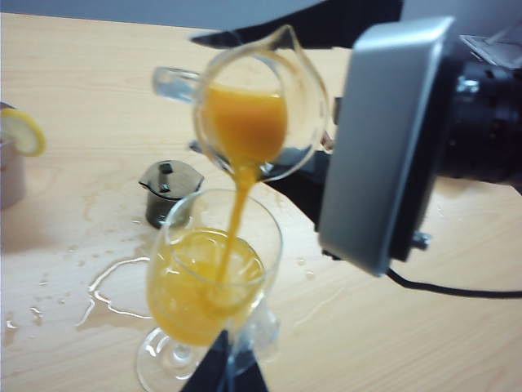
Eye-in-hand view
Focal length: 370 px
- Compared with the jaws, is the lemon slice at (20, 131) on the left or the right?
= left
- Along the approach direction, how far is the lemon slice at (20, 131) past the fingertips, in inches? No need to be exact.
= 10
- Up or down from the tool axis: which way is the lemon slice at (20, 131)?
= down
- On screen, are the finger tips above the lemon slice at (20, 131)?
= no
